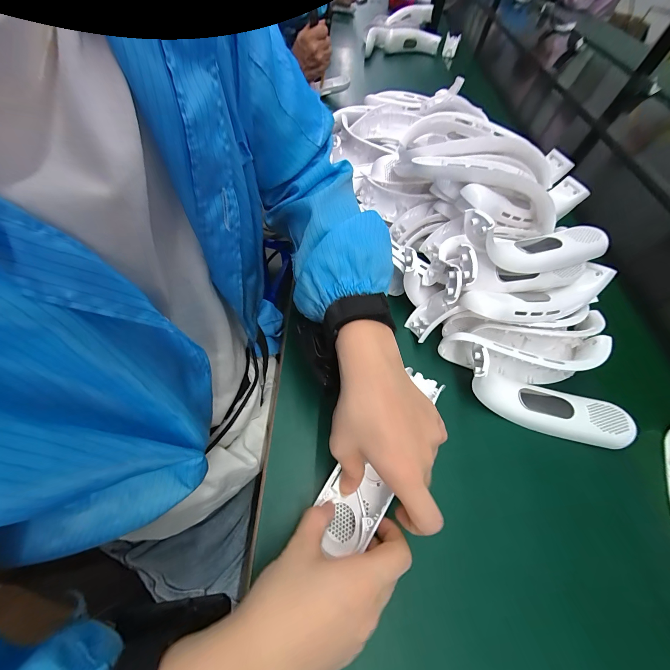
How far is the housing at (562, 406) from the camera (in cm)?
31.9
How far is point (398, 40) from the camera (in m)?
0.944
